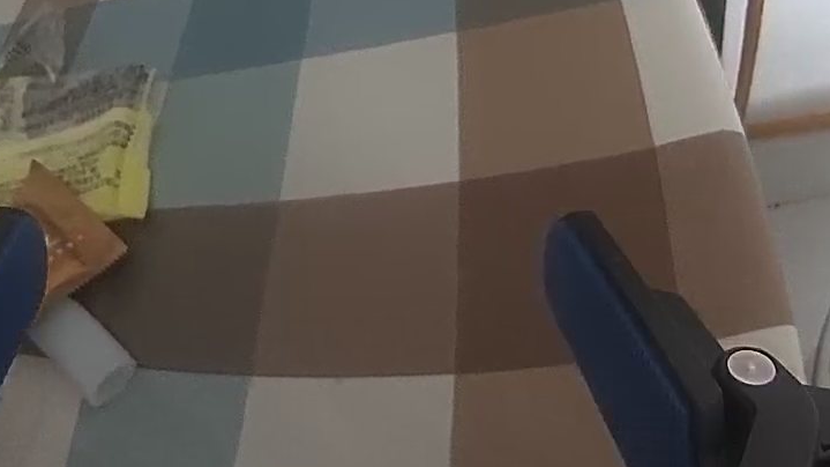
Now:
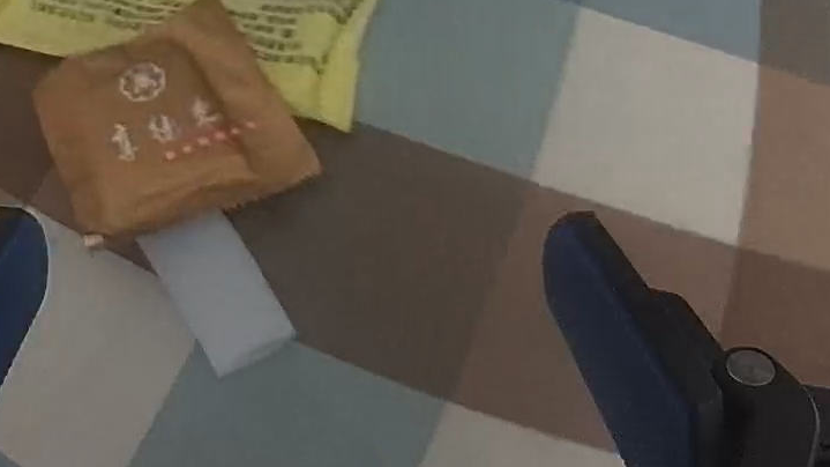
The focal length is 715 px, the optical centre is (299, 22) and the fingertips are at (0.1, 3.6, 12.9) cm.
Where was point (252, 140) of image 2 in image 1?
[80, 247]
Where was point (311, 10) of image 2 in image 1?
[104, 148]
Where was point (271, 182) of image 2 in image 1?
[95, 268]
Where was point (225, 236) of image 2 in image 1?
[78, 313]
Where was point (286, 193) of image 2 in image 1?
[109, 272]
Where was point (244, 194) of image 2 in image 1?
[79, 282]
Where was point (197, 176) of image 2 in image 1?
[52, 281]
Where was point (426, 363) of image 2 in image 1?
[229, 355]
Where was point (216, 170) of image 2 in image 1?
[61, 273]
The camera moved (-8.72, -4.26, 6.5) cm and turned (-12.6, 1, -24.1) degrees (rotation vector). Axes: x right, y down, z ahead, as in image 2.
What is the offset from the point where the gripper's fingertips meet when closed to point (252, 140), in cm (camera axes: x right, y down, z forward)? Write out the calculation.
Same point in image 1: (80, 247)
Lens distortion: too large to triangulate
Estimated depth ≈ 18.5 cm
Right of the camera = (x - centre x) * depth / focal length = (252 - 299) * 18.5 / 715 = -1.2 cm
Down from the camera = (y - centre y) * depth / focal length = (140 - 22) * 18.5 / 715 = 3.1 cm
Offset = (right, down, depth) - fingertips = (-1.2, 3.1, 18.5) - (0.1, 3.6, 12.9) = (-1.3, -0.5, 5.6) cm
Would closing now pinch that exact spot? no
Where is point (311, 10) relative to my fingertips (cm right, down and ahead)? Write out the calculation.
Same point in image 1: (104, 148)
Lens distortion: small
Corrected for the turn = (104, 148) rotated by (12.6, -1, 24.1) degrees = (89, -99)
Parallax in x = 89 - 311 = -222 px
Pixels from centre = 89 - 299 = -210 px
Depth = (focal length * move right - pixels from centre * move ahead) / parallax = (715 * (-8.72) - (-210) * 6.5) / (-222) = (-6234.8 - (-1365)) / (-222) = -4869.8 / (-222) = 21.9 cm
Right of the camera = (x - centre x) * depth / focal length = (311 - 299) * 21.9 / 715 = 0.4 cm
Down from the camera = (y - centre y) * depth / focal length = (10 - 22) * 21.9 / 715 = -0.4 cm
Offset = (right, down, depth) - fingertips = (0.4, -0.4, 21.9) - (0.1, 3.6, 12.9) = (0.3, -4.0, 9.0) cm
Would closing now pinch that exact spot? no
